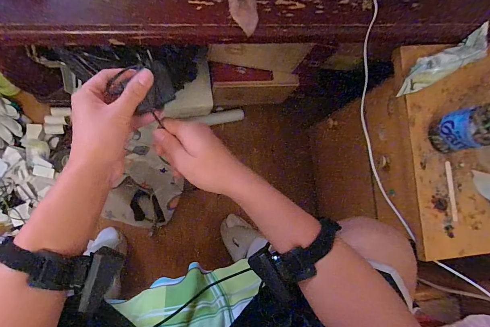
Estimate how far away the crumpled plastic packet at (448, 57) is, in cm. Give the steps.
Edge pixels: (397, 93), (487, 44)
Physical size ≈ 18.4 cm
Size in the image = √((487 - 397)² + (93 - 44)²) = 102 px
Focal length ≈ 280 px
Distance = focal length × physical size / size in the image = 280 × 18.4 / 102 = 50.5 cm
